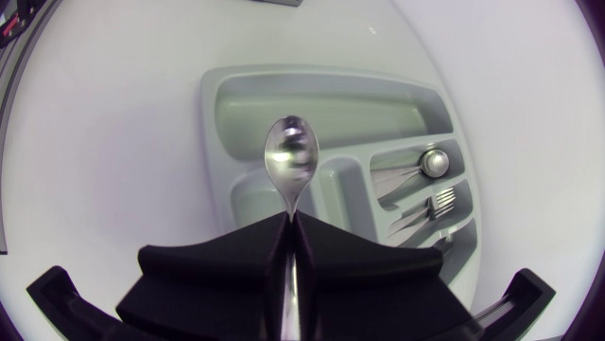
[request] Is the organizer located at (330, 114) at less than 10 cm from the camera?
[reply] No.
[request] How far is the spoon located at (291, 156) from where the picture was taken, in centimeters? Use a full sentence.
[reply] The camera sees the spoon located at (291, 156) at a depth of 10 cm.
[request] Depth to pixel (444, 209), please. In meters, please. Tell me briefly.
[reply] Measured from the camera, pixel (444, 209) is 0.27 m away.
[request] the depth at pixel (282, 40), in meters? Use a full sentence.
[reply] Relative to the camera, pixel (282, 40) sits at a depth of 0.24 m.
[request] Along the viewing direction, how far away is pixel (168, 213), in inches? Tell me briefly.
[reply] In camera coordinates, pixel (168, 213) has a depth of 6 in.
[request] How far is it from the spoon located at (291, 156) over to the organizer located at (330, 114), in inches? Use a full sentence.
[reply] The segment joining the spoon located at (291, 156) and the organizer located at (330, 114) has a length of 6 in.
